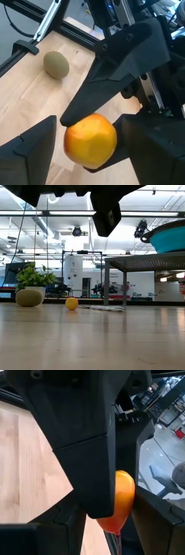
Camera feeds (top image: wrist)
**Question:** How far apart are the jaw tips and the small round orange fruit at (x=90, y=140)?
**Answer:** 1.0 inches

